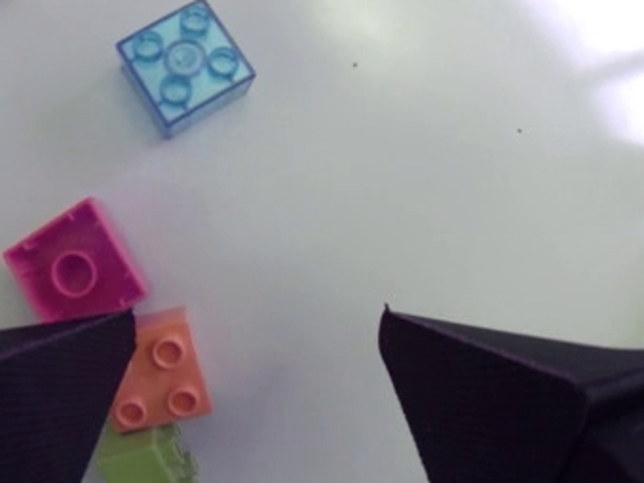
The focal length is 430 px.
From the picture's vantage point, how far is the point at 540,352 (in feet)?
0.229

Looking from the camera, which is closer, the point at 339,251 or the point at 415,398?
the point at 415,398

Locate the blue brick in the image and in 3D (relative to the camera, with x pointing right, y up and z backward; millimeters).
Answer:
(187,65), at (-38, 51, -113)

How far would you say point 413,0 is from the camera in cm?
15.7

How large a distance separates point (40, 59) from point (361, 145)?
117mm

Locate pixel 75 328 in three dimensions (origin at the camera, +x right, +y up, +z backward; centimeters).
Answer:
(-5.0, -1.9, -7.7)

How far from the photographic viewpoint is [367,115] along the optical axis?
0.152 m

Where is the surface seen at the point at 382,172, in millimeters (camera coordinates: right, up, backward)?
(22, 25, -155)

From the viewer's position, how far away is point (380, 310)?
157 mm

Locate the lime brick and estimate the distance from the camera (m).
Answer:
[147, 474], 0.102 m

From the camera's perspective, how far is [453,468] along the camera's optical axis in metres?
0.083

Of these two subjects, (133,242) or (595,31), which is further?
(595,31)

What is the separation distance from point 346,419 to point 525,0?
0.695ft

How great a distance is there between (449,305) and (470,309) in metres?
0.012

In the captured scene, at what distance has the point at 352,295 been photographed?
15.3cm

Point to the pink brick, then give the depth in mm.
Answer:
(71,261), 105 mm

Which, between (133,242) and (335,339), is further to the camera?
(335,339)

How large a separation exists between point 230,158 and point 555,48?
17.8 cm

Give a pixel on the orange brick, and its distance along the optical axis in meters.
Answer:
(158, 371), 0.113 meters

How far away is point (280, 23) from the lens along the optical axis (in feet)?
0.457

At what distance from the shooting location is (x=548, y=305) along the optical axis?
0.617ft
